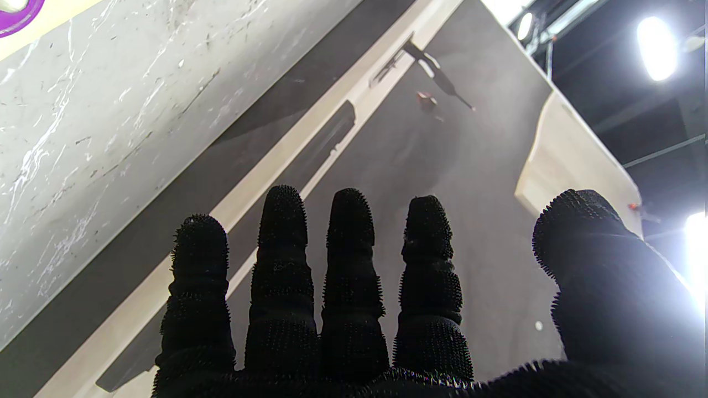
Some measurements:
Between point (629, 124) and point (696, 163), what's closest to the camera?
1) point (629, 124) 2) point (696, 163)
2) point (696, 163)
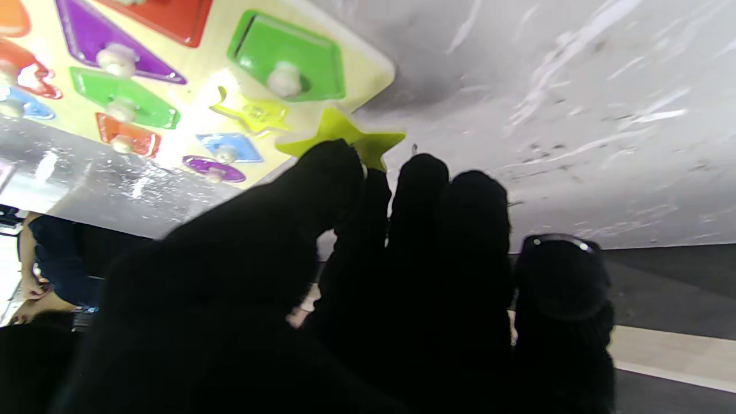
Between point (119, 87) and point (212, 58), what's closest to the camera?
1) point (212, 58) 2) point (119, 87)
1) point (212, 58)
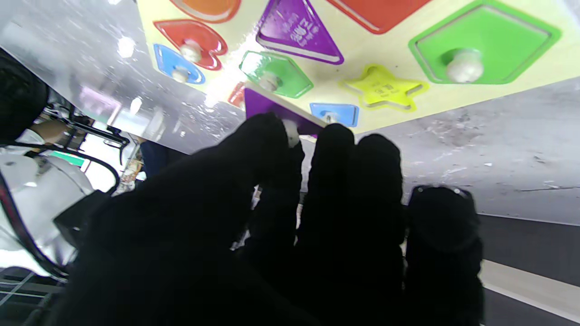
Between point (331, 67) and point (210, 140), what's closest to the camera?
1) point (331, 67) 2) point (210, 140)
1) point (331, 67)
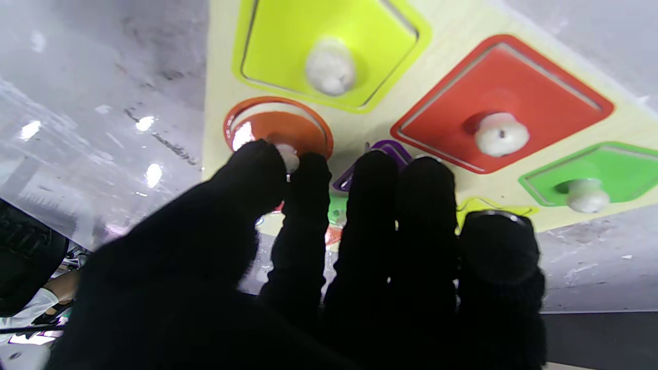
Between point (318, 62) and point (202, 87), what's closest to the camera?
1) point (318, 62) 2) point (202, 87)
1) point (318, 62)
